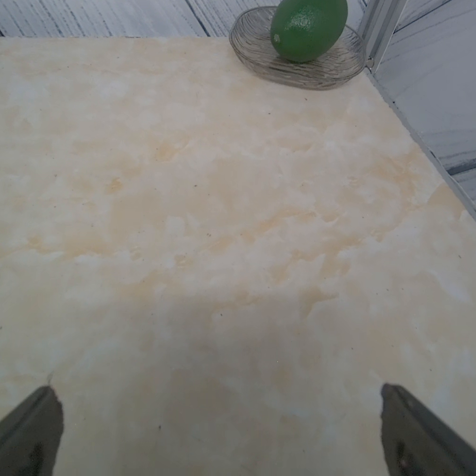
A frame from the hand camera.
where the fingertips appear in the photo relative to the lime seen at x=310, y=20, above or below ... Below.
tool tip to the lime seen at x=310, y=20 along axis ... 26.9cm.
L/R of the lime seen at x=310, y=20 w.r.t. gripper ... Right.
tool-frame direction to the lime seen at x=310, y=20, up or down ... Up.
